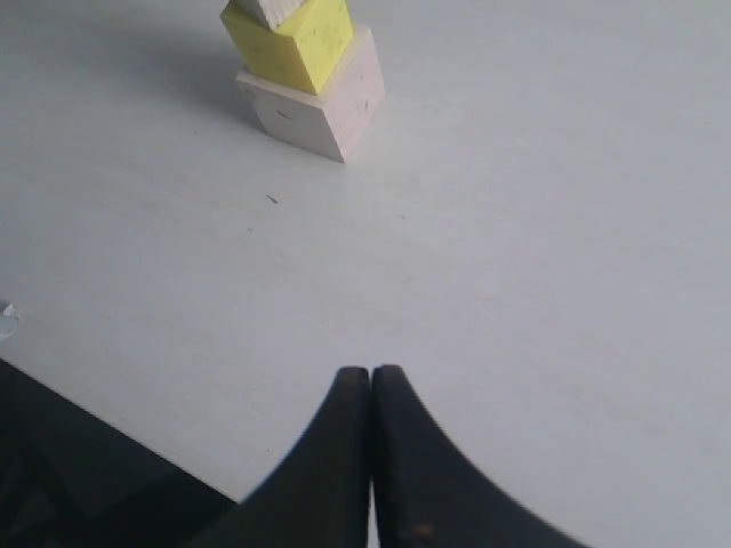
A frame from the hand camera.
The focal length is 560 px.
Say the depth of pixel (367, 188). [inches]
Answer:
18.5 in
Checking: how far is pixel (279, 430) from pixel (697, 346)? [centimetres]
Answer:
29.0 cm
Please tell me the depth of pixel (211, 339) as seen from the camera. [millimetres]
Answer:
447 mm
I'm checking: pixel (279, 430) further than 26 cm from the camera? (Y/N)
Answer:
Y
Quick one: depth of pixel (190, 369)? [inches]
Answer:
17.4 in
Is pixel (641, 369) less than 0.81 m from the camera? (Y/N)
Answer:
Y
